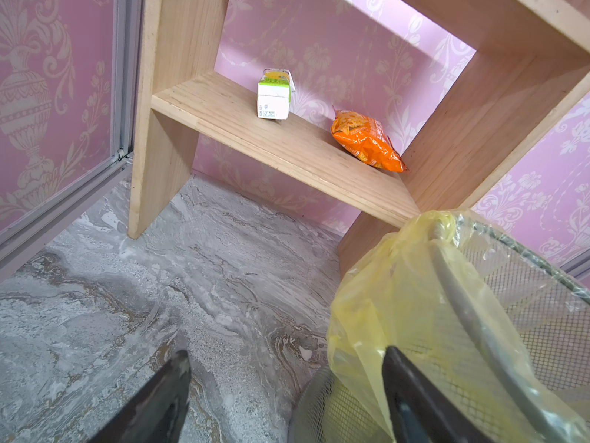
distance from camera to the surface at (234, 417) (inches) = 11
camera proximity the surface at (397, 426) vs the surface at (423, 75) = surface at (397, 426)
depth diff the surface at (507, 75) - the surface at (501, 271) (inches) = 2
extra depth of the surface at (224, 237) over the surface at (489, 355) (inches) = 14
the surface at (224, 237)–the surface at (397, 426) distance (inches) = 16
